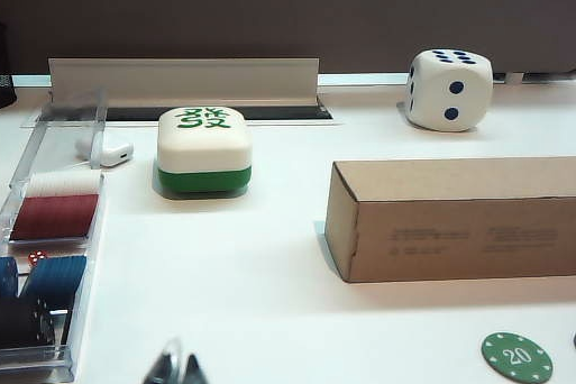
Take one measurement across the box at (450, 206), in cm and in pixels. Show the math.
Real span ≈ 8.7 cm
Opposite edges: (449, 160), (452, 278)
Span in pixels = √((452 − 449)² + (278 − 160)²) = 118 px
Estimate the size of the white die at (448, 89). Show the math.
Real span ≈ 10.1 cm
Opposite edges: (445, 130), (453, 49)
Span in pixels = √((453 − 445)² + (130 − 49)²) = 81 px
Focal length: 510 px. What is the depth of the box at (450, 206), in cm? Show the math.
Distance = focal length × real span / span in pixels = 510 × 8.7 / 118 = 37.6 cm
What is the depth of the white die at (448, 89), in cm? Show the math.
Distance = focal length × real span / span in pixels = 510 × 10.1 / 81 = 63.6 cm
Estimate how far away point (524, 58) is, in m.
0.76
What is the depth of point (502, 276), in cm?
37.3
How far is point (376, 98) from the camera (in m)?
0.73
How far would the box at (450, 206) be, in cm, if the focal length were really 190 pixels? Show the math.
Distance = focal length × real span / span in pixels = 190 × 8.7 / 118 = 14.0 cm
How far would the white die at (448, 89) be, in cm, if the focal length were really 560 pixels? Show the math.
Distance = focal length × real span / span in pixels = 560 × 10.1 / 81 = 69.8 cm
